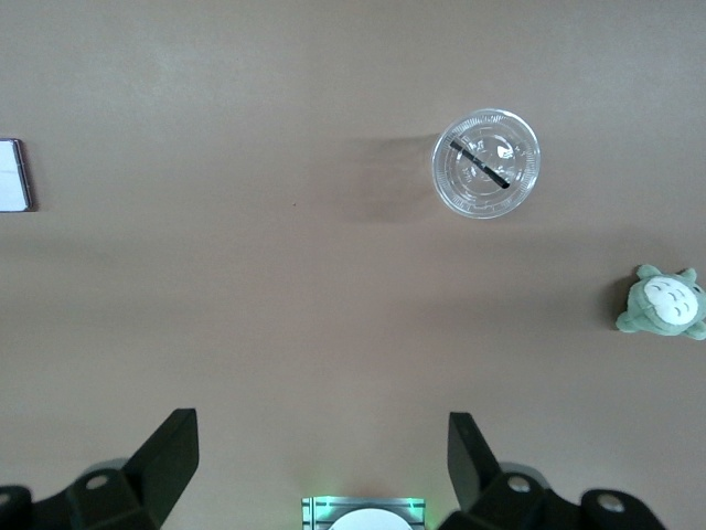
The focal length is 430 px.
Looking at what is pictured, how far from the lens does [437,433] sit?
2.096 feet

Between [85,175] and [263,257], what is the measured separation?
0.240 meters

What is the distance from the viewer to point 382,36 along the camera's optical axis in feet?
1.585

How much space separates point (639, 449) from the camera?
64.8 centimetres

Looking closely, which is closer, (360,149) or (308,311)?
(360,149)

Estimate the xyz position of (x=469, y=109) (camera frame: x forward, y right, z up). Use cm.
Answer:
(50.7, 13.5, 18.7)

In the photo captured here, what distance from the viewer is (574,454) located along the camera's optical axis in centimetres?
65.0

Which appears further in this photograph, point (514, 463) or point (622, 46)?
point (514, 463)

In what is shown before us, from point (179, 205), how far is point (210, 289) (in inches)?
4.58

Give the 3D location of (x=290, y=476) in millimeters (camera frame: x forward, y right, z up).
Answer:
(662, -101, -327)

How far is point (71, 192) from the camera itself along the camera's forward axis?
533 mm

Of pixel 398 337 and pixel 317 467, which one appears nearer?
pixel 398 337

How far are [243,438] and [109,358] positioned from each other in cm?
22.5

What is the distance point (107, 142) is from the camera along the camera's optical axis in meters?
0.515

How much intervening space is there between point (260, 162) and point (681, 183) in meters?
0.526

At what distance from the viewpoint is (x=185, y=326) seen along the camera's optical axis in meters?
0.587

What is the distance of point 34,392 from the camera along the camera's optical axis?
617 millimetres

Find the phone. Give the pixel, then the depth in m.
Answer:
(12, 175), 0.511 m
